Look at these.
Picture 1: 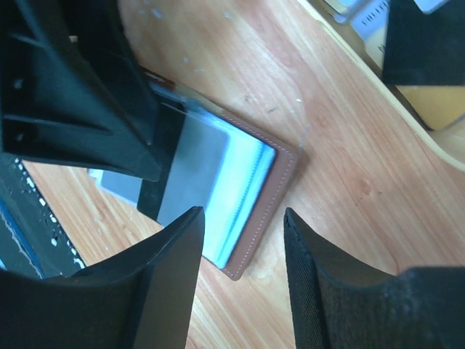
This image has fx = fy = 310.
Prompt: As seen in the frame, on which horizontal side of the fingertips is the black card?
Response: right

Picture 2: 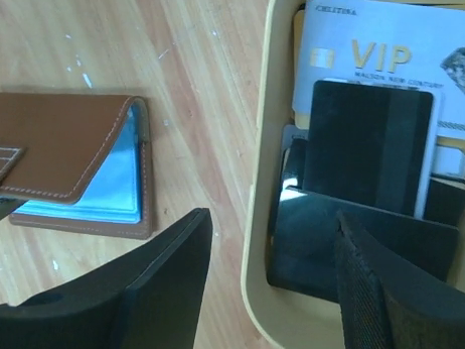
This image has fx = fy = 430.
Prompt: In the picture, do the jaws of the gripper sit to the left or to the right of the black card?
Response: left

